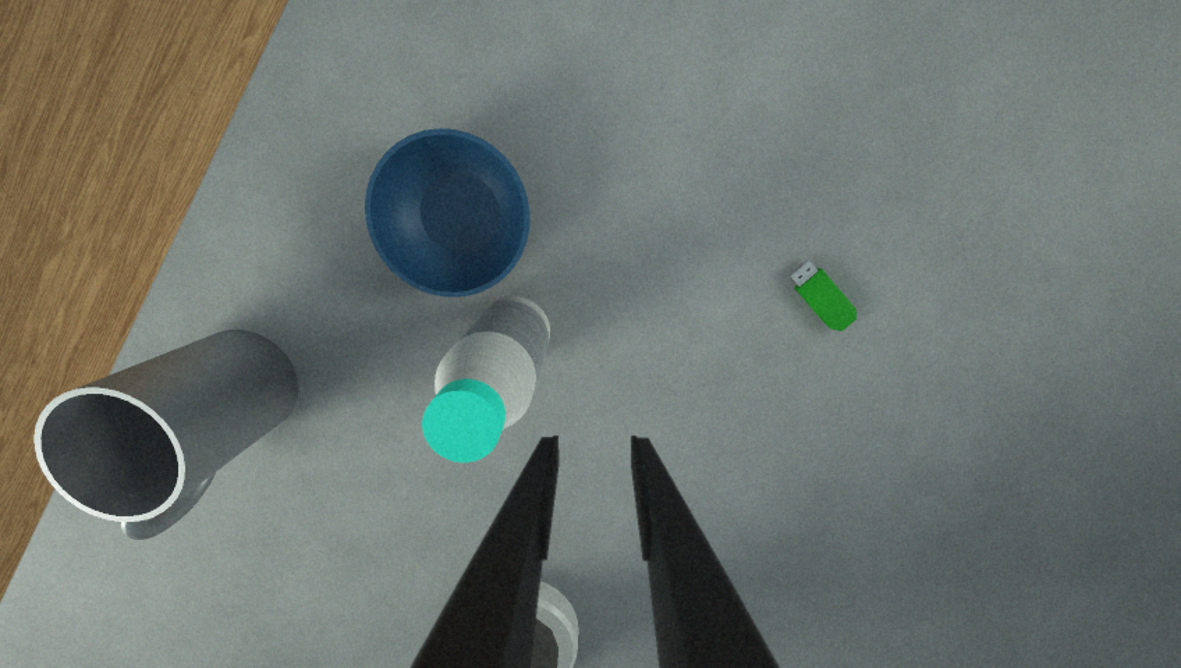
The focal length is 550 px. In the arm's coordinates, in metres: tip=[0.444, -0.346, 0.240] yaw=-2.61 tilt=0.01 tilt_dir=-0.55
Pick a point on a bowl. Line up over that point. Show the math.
Bowl: pixel (447, 213)
Spot straight below the gripper: (596, 278)
Gap right in the image ≈ -0.087 m
Gap up in the image ≈ 0.040 m
Image right, in the arm's axes = (cos(yaw), sin(yaw)) = (cos(-2.61), sin(-2.61)) = (-0.862, -0.507)
Image up, in the arm's axes = (-sin(yaw), cos(yaw)) = (0.507, -0.862)
Move = gap right × image right + gap up × image up = -0.087 × (-0.862, -0.507) + 0.040 × (0.507, -0.862) = (0.095, 0.010) m
Target = tip + move = (0.444, -0.346) + (0.095, 0.010) = (0.539, -0.336) m
Distance to move = √(0.095² + 0.010²) = 0.096 m
Lined up already (within 0.02 m)? 0.096 ≥ 0.02, so no
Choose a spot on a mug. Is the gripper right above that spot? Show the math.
Mug: pixel (194, 408)
Spot straight below the gripper: (596, 278)
Gap right in the image ≈ -0.198 m
Gap up in the image ≈ -0.049 m
Image right, in the arm's axes = (cos(yaw), sin(yaw)) = (cos(-2.61), sin(-2.61)) = (-0.862, -0.507)
Image up, in the arm's axes = (-sin(yaw), cos(yaw)) = (0.507, -0.862)
Move = gap right × image right + gap up × image up = -0.198 × (-0.862, -0.507) + (-0.049) × (0.507, -0.862) = (0.146, 0.143) m
Target = tip + move = (0.444, -0.346) + (0.146, 0.143) = (0.590, -0.203) m
Distance to move = √(0.146² + 0.143²) = 0.204 m
Lined up (within 0.02 m)? 0.204 ≥ 0.02, so no
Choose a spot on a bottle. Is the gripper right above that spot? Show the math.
Bottle: pixel (486, 380)
Spot straight below the gripper: (596, 278)
Gap right in the image ≈ -0.044 m
Gap up in the image ≈ -0.020 m
Image right, in the arm's axes = (cos(yaw), sin(yaw)) = (cos(-2.61), sin(-2.61)) = (-0.862, -0.507)
Image up, in the arm's axes = (-sin(yaw), cos(yaw)) = (0.507, -0.862)
Move = gap right × image right + gap up × image up = -0.044 × (-0.862, -0.507) + (-0.020) × (0.507, -0.862) = (0.028, 0.040) m
Target = tip + move = (0.444, -0.346) + (0.028, 0.040) = (0.472, -0.306) m
Distance to move = √(0.028² + 0.040²) = 0.049 m
Lined up (within 0.02 m)? 0.049 ≥ 0.02, so no
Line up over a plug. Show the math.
Plug: pixel (823, 297)
Spot straight below the gripper: (596, 278)
Gap right in the image ≈ 0.137 m
Gap up in the image ≈ -0.010 m
Image right, in the arm's axes = (cos(yaw), sin(yaw)) = (cos(-2.61), sin(-2.61)) = (-0.862, -0.507)
Image up, in the arm's axes = (-sin(yaw), cos(yaw)) = (0.507, -0.862)
Move = gap right × image right + gap up × image up = 0.137 × (-0.862, -0.507) + (-0.010) × (0.507, -0.862) = (-0.123, -0.061) m
Target = tip + move = (0.444, -0.346) + (-0.123, -0.061) = (0.321, -0.407) m
Distance to move = √((-0.123)² + (-0.061)²) = 0.137 m
Lined up already (within 0.02 m)? 0.137 ≥ 0.02, so no
